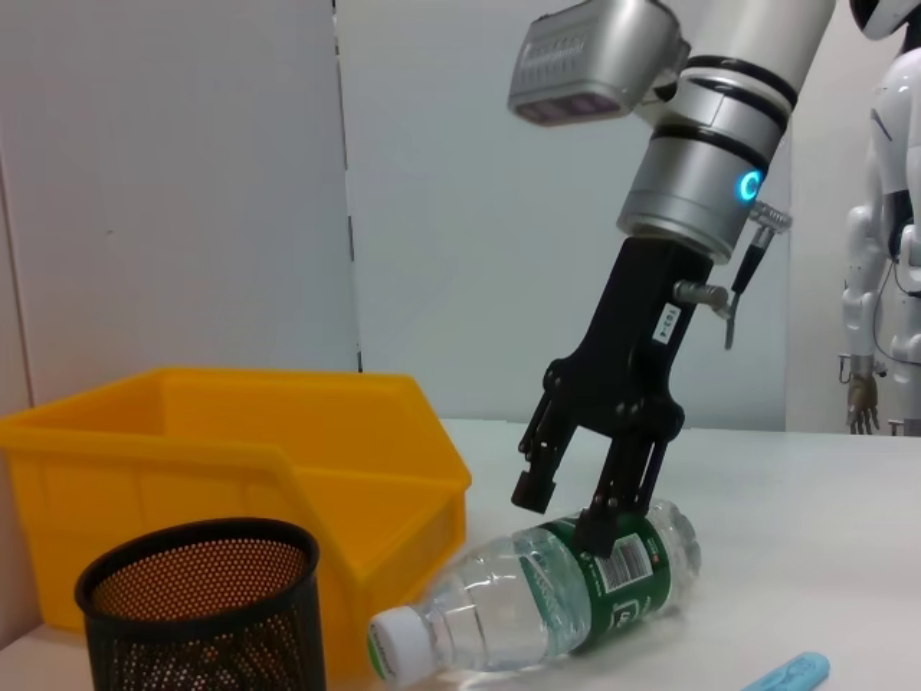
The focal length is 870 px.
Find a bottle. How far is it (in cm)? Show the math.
Location: (554, 590)
Edges: (514, 533), (552, 660)
Apparent size = sqrt((552 - 514)^2 + (660 - 533)^2) = 133 px
Physical size ≈ 6.0 cm
Depth = focal length * physical size / apparent size = 870 * 6.0 / 133 = 39.2 cm
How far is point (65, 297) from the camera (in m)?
0.516
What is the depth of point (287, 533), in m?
0.340
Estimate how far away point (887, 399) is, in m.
2.223
